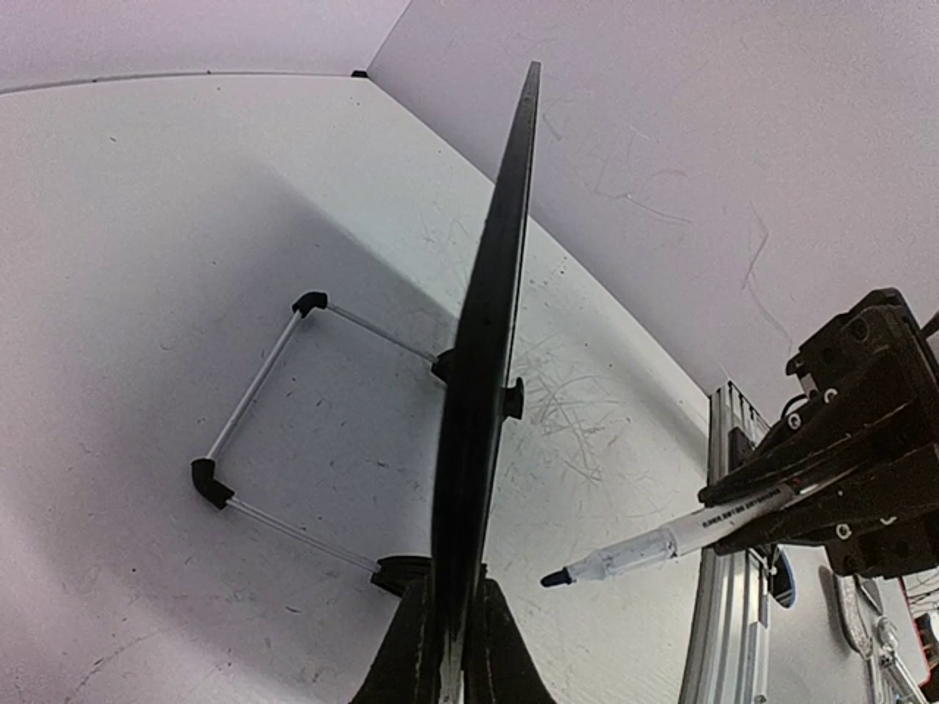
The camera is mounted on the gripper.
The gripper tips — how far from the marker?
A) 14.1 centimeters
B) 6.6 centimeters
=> B
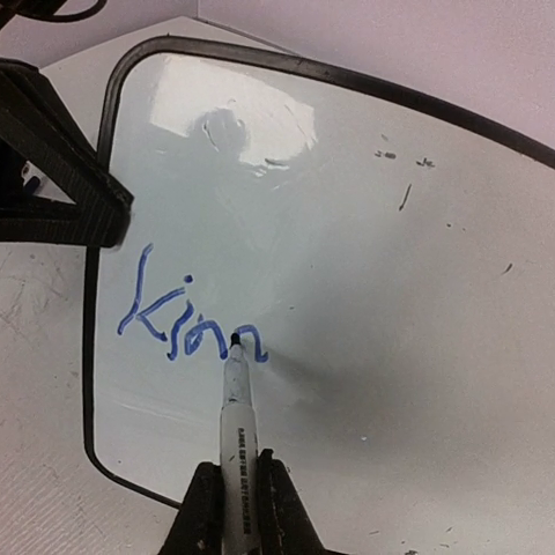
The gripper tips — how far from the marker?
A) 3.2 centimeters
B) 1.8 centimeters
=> B
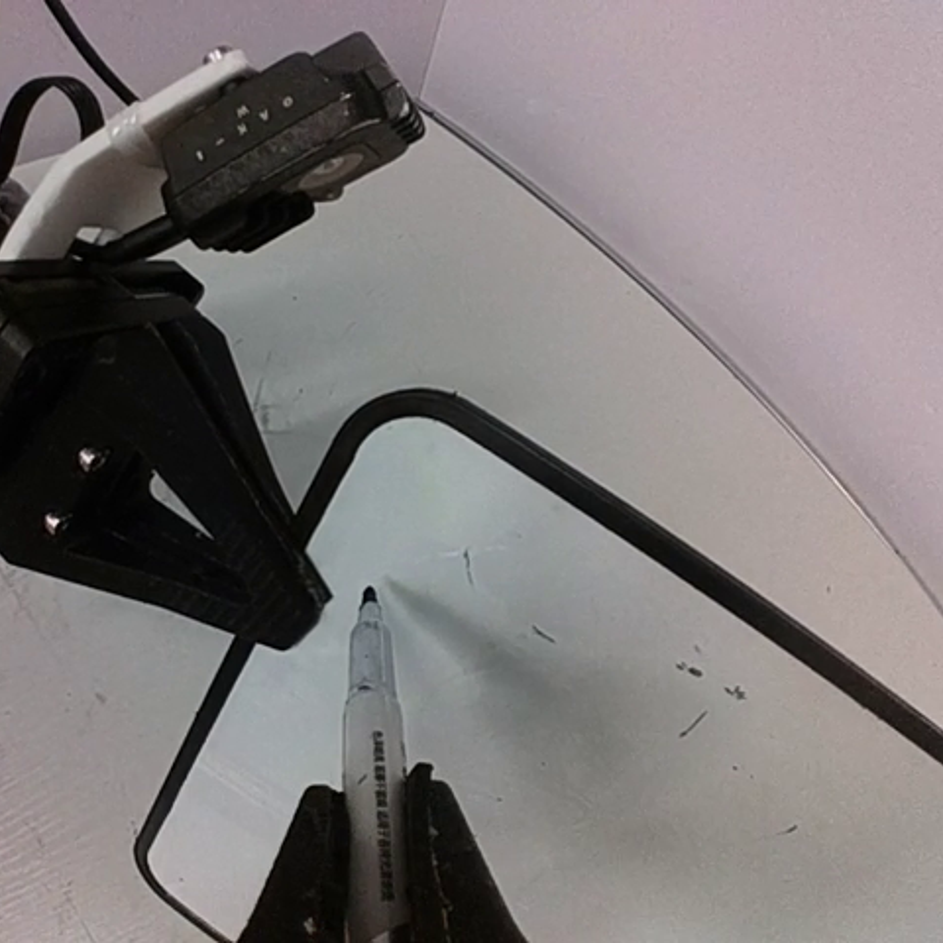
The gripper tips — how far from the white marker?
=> 1.7 centimeters
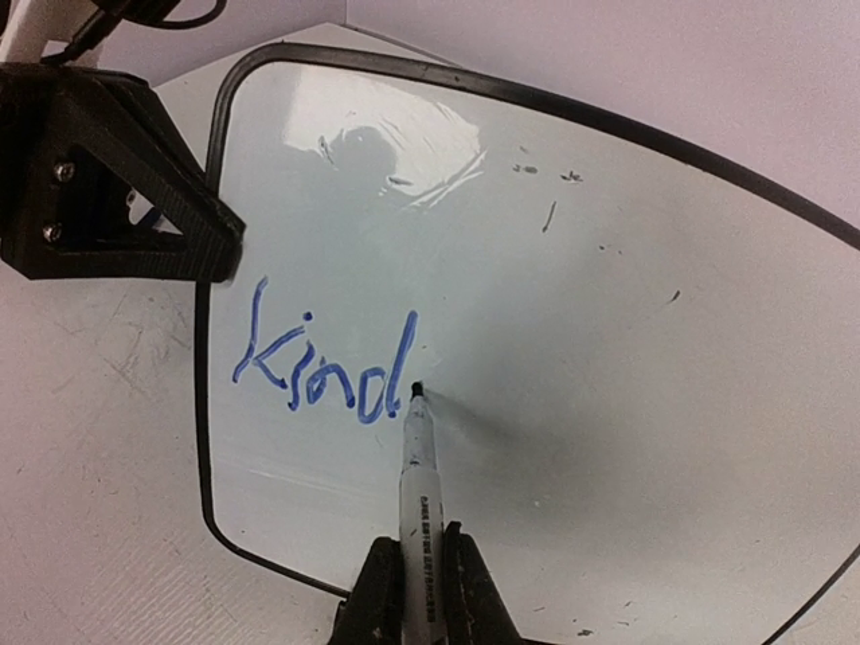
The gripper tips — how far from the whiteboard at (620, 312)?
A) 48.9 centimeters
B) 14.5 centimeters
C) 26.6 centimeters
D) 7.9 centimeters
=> D
